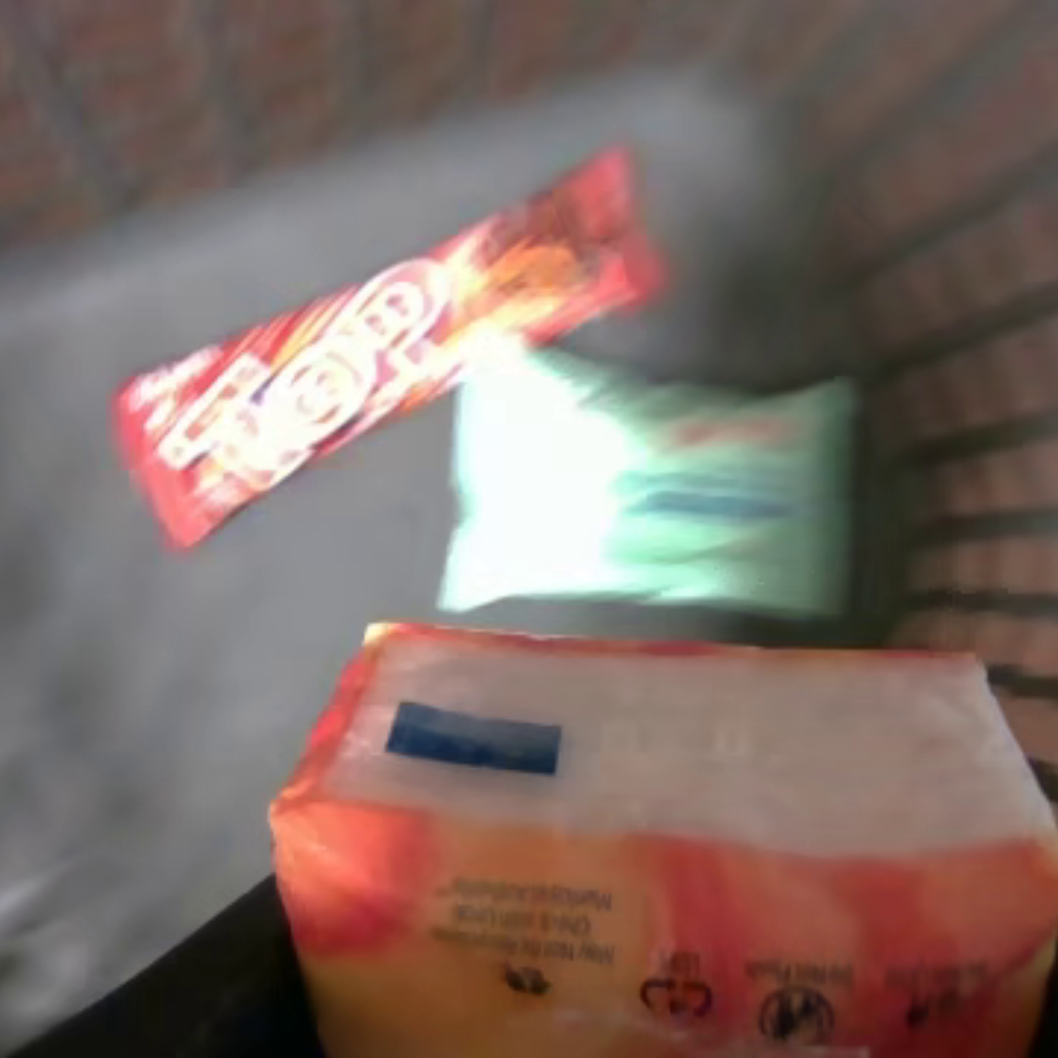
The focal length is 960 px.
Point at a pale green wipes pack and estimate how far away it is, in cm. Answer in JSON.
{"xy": [650, 495], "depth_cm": 31.1}
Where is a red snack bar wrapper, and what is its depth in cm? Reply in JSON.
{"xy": [265, 401], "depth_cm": 28.2}
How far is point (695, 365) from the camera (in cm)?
34.0
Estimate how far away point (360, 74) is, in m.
0.26
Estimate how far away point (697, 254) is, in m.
0.34
